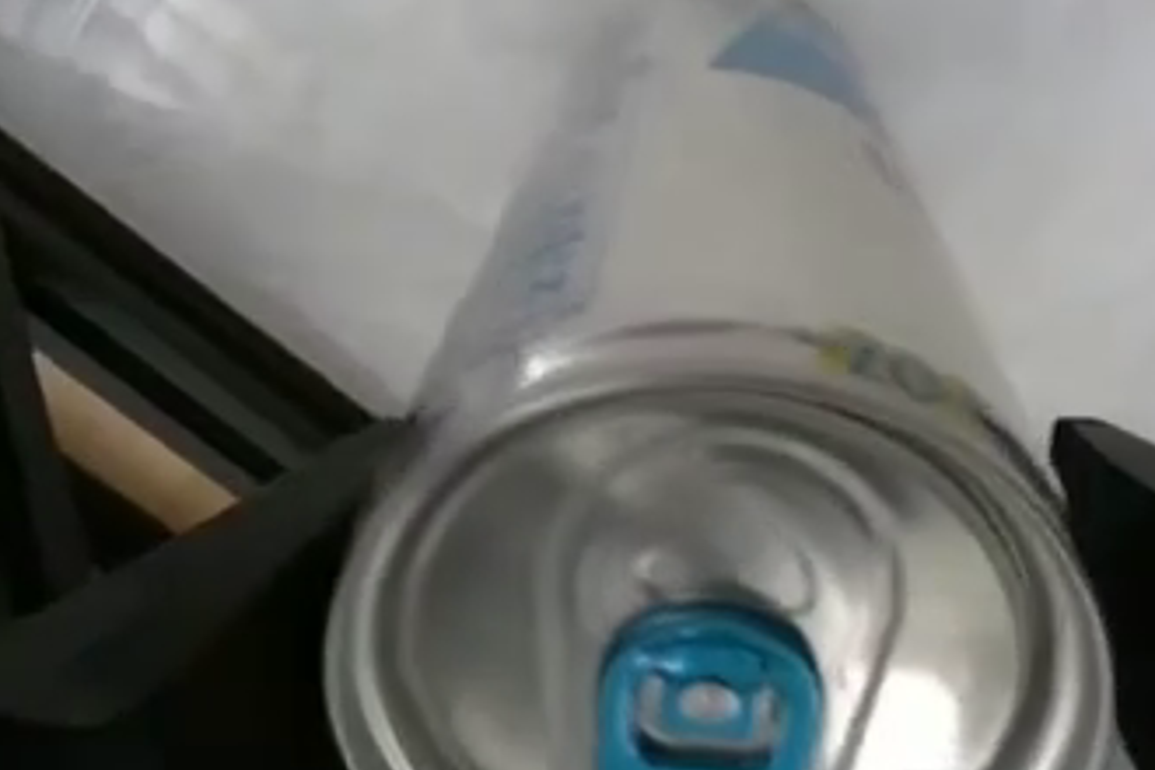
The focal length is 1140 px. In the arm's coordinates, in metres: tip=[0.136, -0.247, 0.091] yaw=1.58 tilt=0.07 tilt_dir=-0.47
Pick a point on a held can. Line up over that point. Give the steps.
Held can: at (698, 572)
Spot straight below the gripper: (727, 466)
Error right in the image ≈ -0.004 m
Error up in the image ≈ 0.008 m (as if seen from straight overhead; perspective puts the point's pixel below the landing spot)
Image right, in the arm's axes = (cos(yaw), sin(yaw)) = (cos(1.58), sin(1.58)) = (-0.009, 1.000)
Image up, in the arm's axes = (-sin(yaw), cos(yaw)) = (-1.000, -0.009)
Move = error right · image right + error up · image up = -0.004 · (-0.009, 1.000) + 0.008 · (-1.000, -0.009) = (-0.008, -0.004) m
Target = tip + move = (0.136, -0.247) + (-0.008, -0.004) = (0.128, -0.251) m
Length of the move = √((-0.008)² + (-0.004)²) = 0.009 m
Already lined up (within 0.02 m)? 0.009 < 0.02, so yes
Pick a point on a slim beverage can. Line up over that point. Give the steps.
Slim beverage can: at (698, 498)
Spot straight below the gripper: (727, 466)
Error right in the image ≈ -0.004 m
Error up in the image ≈ 0.013 m (as if seen from straight overhead; perspective puts the point's pixel below the landing spot)
Image right, in the arm's axes = (cos(yaw), sin(yaw)) = (cos(1.58), sin(1.58)) = (-0.009, 1.000)
Image up, in the arm's axes = (-sin(yaw), cos(yaw)) = (-1.000, -0.009)
Move = error right · image right + error up · image up = -0.004 · (-0.009, 1.000) + 0.013 · (-1.000, -0.009) = (-0.013, -0.004) m
Target = tip + move = (0.136, -0.247) + (-0.013, -0.004) = (0.123, -0.251) m
Length of the move = √((-0.013)² + (-0.004)²) = 0.014 m
Already lined up (within 0.02 m)? 0.014 < 0.02, so yes
